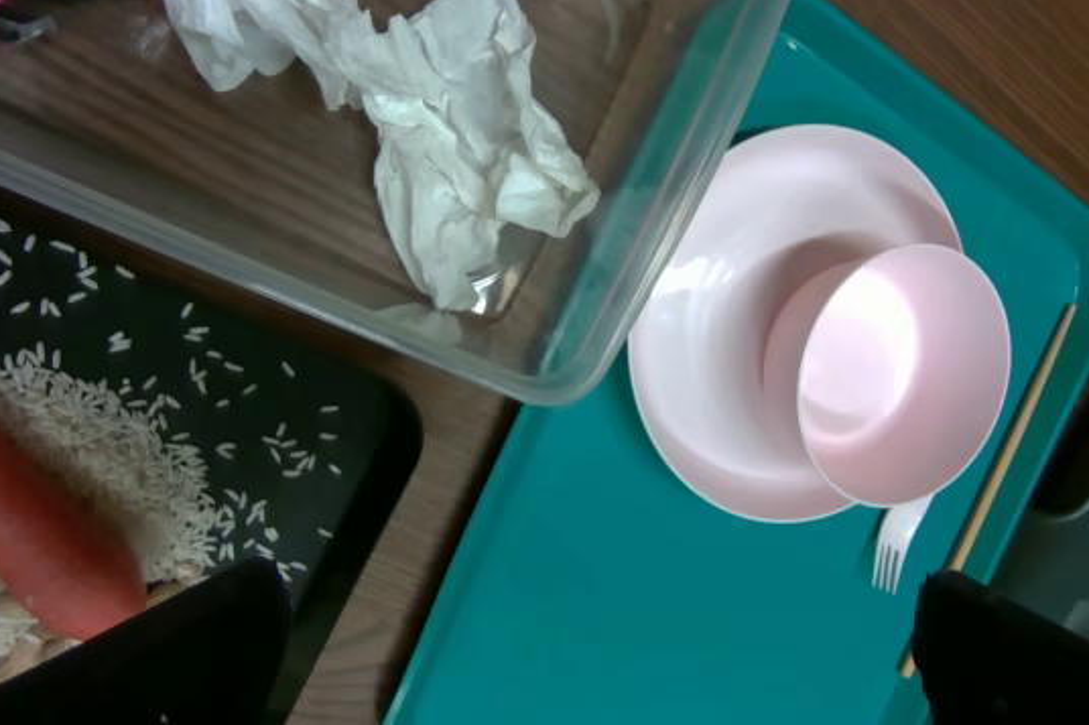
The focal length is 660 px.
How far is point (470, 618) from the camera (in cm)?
30.1
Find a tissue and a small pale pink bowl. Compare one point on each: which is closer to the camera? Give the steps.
Tissue: pixel (482, 169), depth: about 25.8 cm
Small pale pink bowl: pixel (888, 356), depth: about 34.4 cm
Compare the depths: 25.8 < 34.4
Answer: tissue
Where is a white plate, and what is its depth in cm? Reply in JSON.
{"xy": [819, 198], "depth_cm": 31.7}
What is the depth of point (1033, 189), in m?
0.355
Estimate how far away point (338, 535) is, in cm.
27.2
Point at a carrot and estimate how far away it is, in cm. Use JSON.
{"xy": [61, 559], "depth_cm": 22.5}
